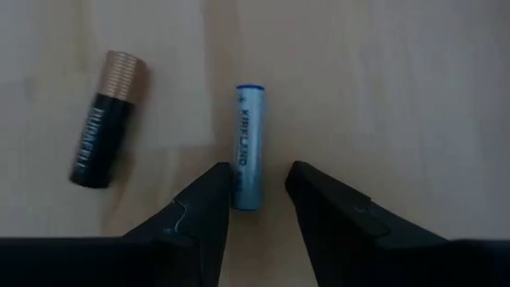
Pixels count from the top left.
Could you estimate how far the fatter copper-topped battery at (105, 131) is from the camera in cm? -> I'd estimate 9.8 centimeters.
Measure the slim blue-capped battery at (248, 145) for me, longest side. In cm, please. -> About 4.0 centimeters.
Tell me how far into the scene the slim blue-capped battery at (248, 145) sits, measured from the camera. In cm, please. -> I'd estimate 9.5 centimeters.
